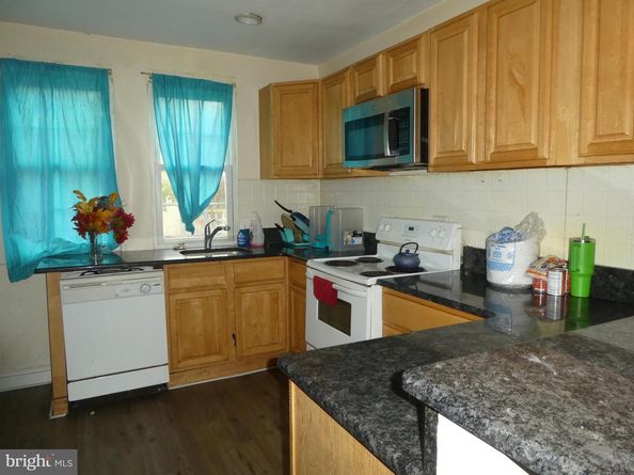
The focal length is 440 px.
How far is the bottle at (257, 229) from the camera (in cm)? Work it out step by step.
Edge pixels: (255, 211), (257, 247)
Actual size ≈ 30.0 cm
Size in the image = sqrt((257 - 255)^2 + (247 - 211)^2) = 36 px
Depth = focal length * actual size / size in the image = 440 * 30.0 / 36 = 366.7 cm
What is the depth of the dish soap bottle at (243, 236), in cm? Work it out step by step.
Edge pixels: (243, 227), (243, 248)
Actual size ≈ 17.2 cm
Size in the image = 248 - 227 = 21 px
Depth = focal length * actual size / size in the image = 440 * 17.2 / 21 = 360.4 cm
